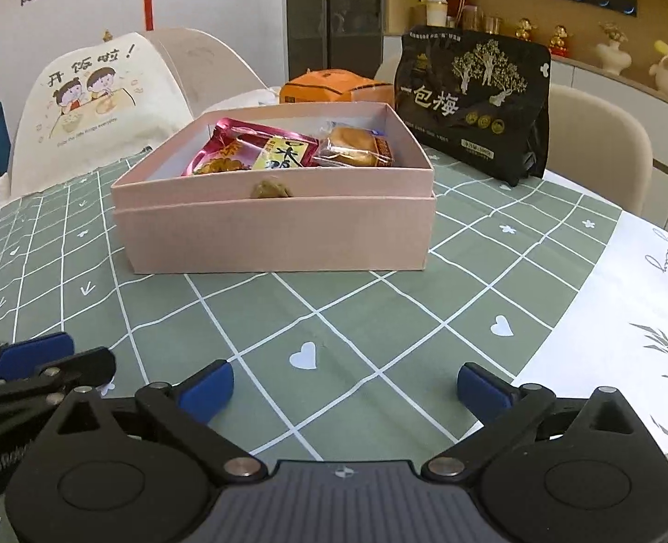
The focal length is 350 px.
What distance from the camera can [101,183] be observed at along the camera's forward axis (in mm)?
373

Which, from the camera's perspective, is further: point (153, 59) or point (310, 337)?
point (153, 59)

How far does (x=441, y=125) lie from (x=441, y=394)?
348 mm

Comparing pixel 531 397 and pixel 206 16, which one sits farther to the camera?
pixel 206 16

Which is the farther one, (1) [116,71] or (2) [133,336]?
(1) [116,71]

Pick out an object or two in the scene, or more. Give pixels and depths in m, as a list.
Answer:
- pink cardboard box [275, 239]: 0.200 m
- orange box [335, 88]: 0.413 m
- black plum bag [474, 105]: 0.338 m
- pink-red snack packet [256, 151]: 0.251 m
- cartoon cover [94, 109]: 0.422 m

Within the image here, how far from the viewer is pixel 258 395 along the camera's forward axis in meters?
0.15

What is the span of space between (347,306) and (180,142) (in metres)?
0.22

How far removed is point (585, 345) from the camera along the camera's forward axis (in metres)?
0.16

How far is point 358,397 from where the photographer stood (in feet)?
0.47

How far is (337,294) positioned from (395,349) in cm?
5.0

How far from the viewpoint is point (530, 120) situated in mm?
286

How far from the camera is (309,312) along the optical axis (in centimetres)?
18.7

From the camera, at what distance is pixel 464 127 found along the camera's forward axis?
35.6 centimetres

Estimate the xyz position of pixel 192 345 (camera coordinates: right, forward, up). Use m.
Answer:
(-0.074, 0.168, -0.038)

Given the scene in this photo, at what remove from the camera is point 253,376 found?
154 millimetres

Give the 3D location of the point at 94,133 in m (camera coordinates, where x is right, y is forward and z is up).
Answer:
(-0.384, 0.424, 0.223)

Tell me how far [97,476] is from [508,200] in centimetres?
34.3
